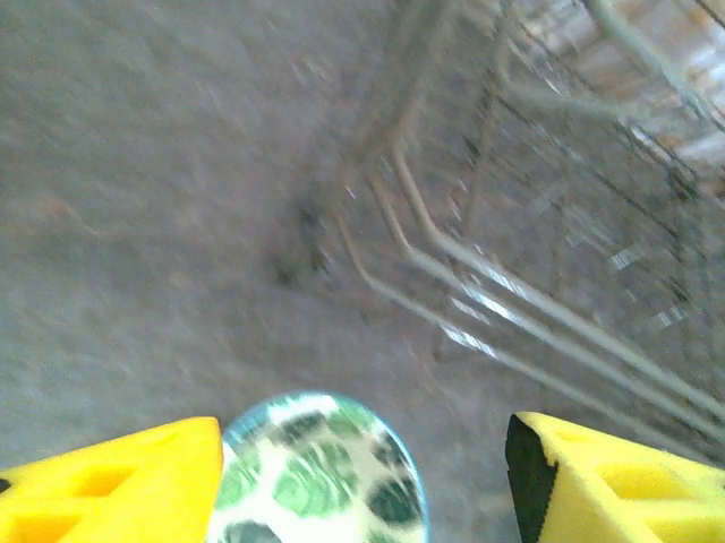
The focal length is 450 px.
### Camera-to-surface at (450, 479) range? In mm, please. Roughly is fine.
~323 millimetres

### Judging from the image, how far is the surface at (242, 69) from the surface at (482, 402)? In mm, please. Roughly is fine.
~331 millimetres

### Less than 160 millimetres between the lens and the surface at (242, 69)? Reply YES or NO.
NO

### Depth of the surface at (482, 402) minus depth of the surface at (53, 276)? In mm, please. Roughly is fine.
~113 millimetres

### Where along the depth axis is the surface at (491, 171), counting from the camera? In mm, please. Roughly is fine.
~466 millimetres

